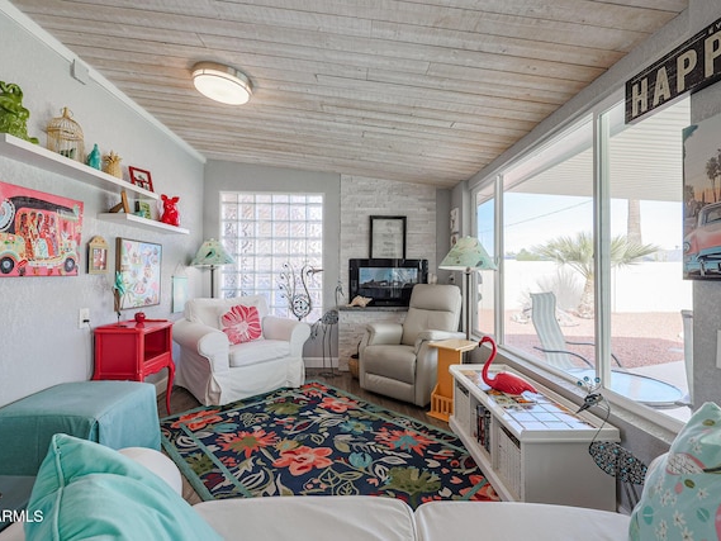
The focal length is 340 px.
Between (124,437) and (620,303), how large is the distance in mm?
2676

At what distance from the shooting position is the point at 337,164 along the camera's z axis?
3861mm

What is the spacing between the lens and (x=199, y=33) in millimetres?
1875

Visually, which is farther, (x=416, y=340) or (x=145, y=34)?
(x=416, y=340)

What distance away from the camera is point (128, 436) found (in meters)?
1.81

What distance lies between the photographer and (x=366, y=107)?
2.43m

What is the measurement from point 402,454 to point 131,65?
3.12 m

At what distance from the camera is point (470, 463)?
2132 millimetres

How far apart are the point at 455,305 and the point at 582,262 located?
1510 mm

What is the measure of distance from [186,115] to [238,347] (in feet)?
6.93

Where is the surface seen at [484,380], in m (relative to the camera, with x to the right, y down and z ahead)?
(0.78, 0.69, 2.17)

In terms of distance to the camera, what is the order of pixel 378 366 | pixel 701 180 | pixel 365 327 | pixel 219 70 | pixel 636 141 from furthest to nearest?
pixel 365 327 → pixel 378 366 → pixel 219 70 → pixel 636 141 → pixel 701 180

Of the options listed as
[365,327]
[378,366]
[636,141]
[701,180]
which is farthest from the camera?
[365,327]

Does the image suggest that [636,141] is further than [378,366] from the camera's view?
No

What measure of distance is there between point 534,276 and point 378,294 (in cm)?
191

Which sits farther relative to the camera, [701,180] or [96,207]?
[96,207]

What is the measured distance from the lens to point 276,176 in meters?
4.24

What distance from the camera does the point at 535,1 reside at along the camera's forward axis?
4.60ft

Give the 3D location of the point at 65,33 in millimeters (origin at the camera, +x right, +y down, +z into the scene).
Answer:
(-1737, -1395, 2011)

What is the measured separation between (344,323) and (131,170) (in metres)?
2.60

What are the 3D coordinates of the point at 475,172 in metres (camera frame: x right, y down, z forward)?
(1.19, -1.01, 3.56)

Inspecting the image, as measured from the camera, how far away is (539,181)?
106 inches

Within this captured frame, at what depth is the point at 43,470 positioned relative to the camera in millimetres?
559
